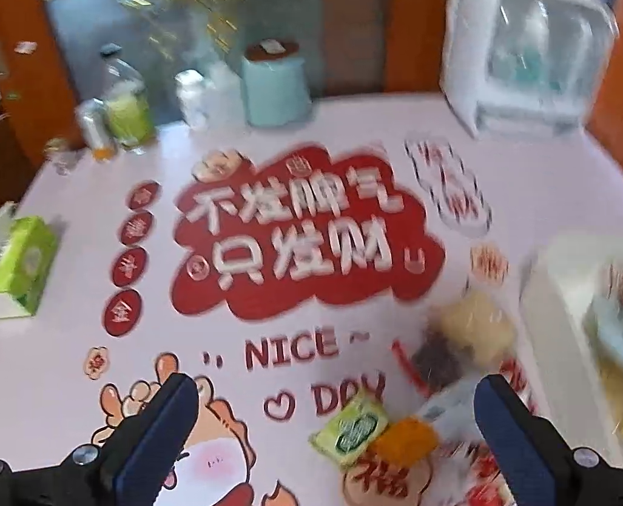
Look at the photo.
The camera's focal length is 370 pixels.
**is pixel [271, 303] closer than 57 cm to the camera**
yes

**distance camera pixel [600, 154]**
56 cm

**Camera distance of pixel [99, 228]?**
49 cm

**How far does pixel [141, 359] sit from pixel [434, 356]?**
30 cm

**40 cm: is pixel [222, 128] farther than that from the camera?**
yes

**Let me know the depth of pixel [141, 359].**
36 cm

